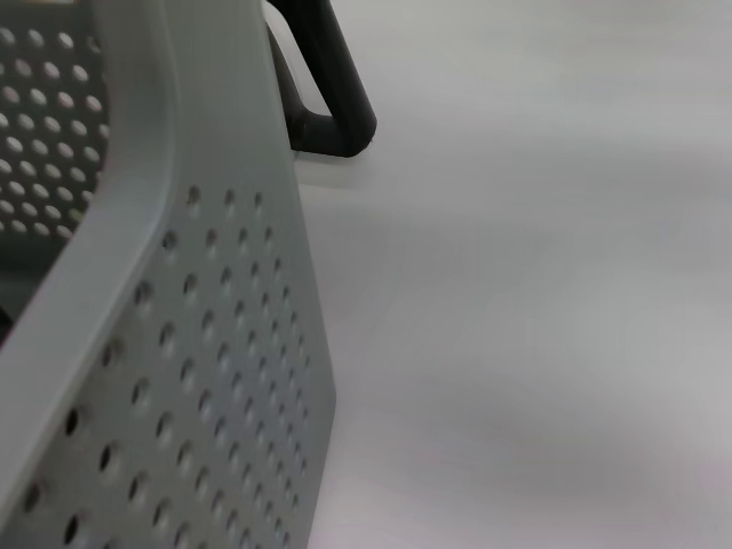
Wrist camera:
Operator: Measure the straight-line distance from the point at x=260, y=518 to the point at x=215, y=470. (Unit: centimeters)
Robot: 3.2 cm
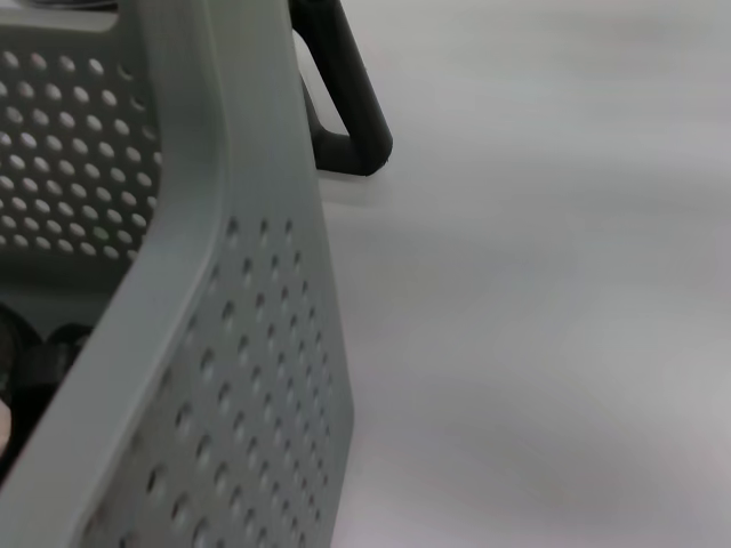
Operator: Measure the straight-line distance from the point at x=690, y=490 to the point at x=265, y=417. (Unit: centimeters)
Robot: 14.8 cm
